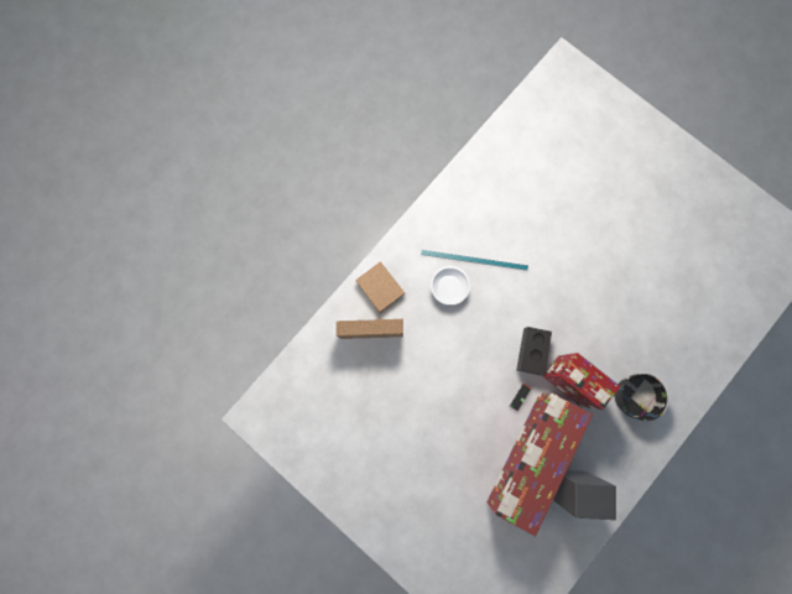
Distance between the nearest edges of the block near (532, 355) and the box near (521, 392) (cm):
2.3
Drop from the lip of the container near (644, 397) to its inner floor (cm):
4.8
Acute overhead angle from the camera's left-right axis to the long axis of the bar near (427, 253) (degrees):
9
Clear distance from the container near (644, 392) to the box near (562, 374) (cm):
3.6
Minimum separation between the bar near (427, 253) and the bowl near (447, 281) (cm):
2.9
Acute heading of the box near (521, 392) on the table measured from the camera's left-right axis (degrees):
57
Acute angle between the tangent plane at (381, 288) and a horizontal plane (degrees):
0
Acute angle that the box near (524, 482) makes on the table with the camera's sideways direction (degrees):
62
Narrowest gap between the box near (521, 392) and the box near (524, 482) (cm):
2.0
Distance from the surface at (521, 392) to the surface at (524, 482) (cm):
19.6
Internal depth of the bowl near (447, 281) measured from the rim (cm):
2.2
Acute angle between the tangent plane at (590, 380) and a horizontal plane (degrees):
0
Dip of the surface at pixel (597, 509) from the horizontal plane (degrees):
0
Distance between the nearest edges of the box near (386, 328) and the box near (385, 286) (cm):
2.4
